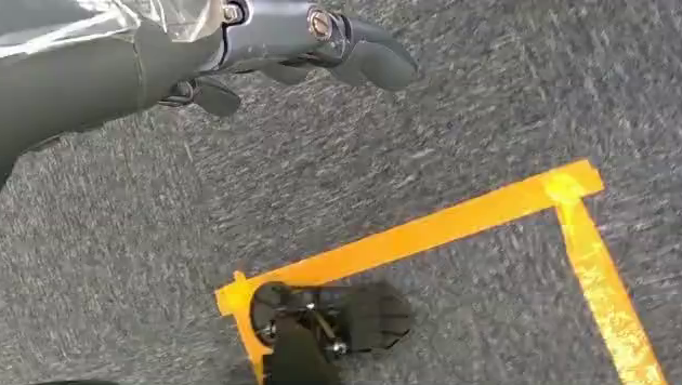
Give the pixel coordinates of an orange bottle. Not in the image
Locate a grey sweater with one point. No grey sweater in view
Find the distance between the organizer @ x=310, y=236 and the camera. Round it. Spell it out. Can't see any organizer
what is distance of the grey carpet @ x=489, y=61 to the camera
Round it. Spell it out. Fifty centimetres
